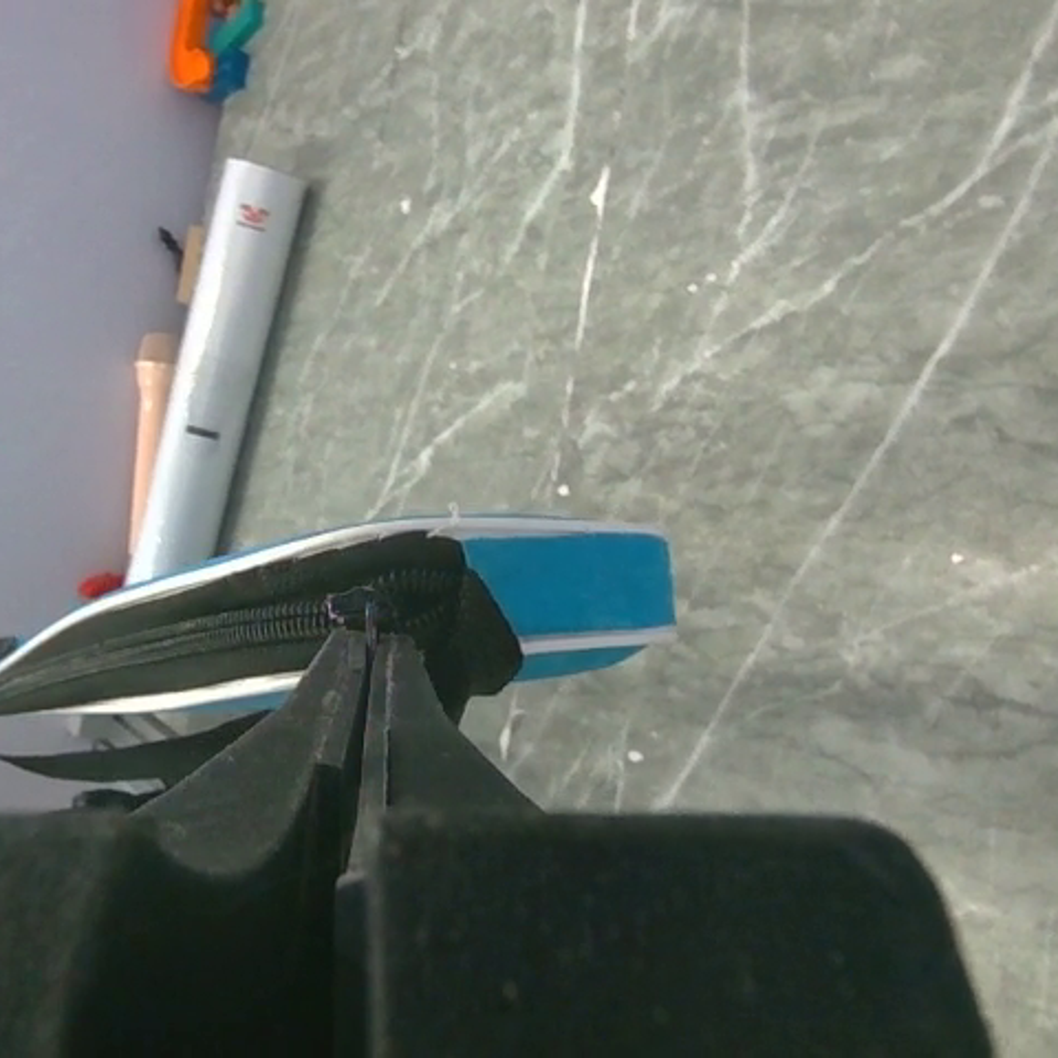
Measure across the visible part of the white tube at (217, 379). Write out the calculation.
Real span: about 6.3 cm
Edge pixels: (176, 369), (253, 388)
Apparent span = sqrt((253 - 176)^2 + (388 - 369)^2) = 79 px
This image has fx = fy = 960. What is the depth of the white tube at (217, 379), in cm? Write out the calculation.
Depth = focal length * real span / apparent span = 960 * 6.3 / 79 = 76.6 cm
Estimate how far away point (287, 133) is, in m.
0.80
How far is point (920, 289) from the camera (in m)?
0.38
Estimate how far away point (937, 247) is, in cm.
37.4
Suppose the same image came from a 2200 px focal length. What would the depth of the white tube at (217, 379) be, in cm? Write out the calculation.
Depth = focal length * real span / apparent span = 2200 * 6.3 / 79 = 175.4 cm
